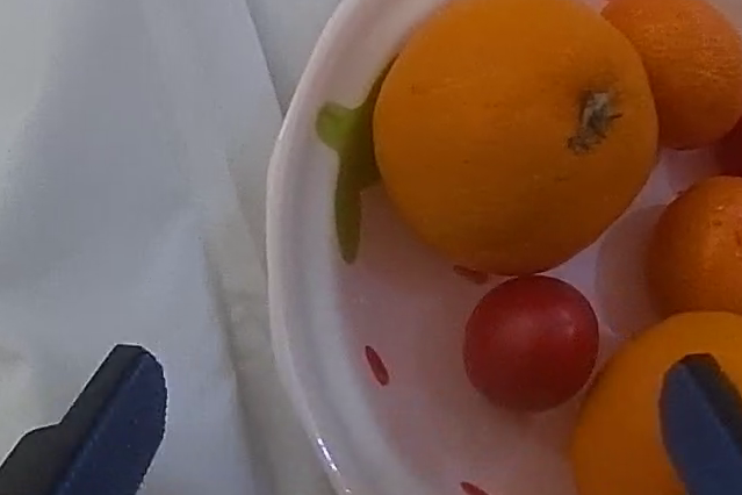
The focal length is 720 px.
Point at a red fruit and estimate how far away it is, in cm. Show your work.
Pixel: (532, 342)
Opposite edges: (462, 345), (600, 345)
Size in the image = 600 - 462 = 138 px
Real size: about 3.1 cm
Distance from the camera = focal length * real size / size in the image = 720 * 3.1 / 138 = 16.2 cm
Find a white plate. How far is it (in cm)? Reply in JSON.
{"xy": [326, 167], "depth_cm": 15.1}
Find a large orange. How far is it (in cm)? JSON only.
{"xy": [632, 450], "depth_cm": 12.6}
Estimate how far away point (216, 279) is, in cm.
15.0
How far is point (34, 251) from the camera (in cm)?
13.5
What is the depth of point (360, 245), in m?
0.158
